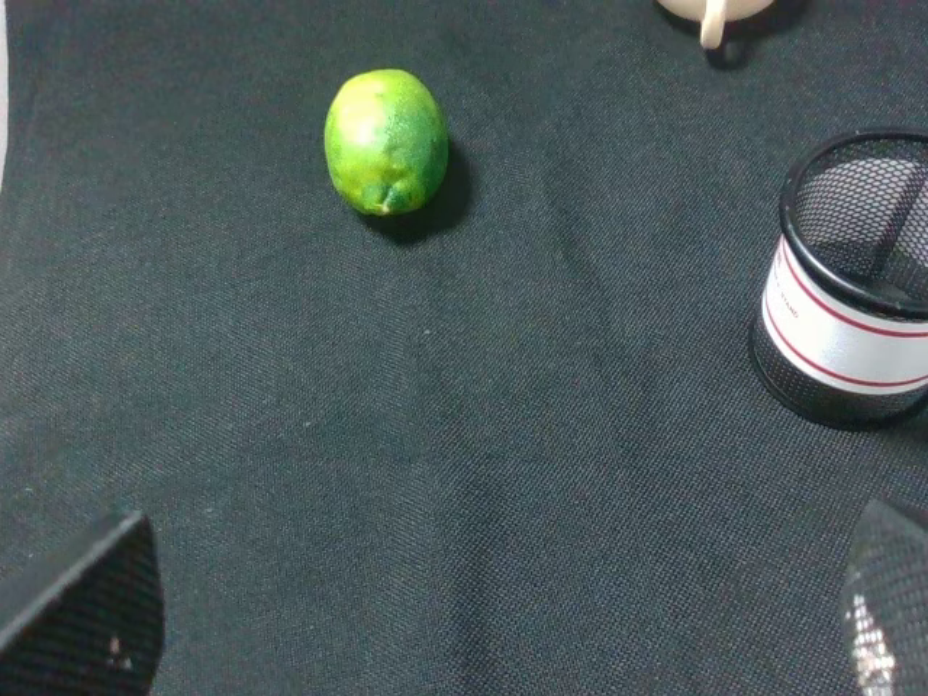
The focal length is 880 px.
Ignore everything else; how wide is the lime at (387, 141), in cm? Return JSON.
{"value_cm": 6.2}
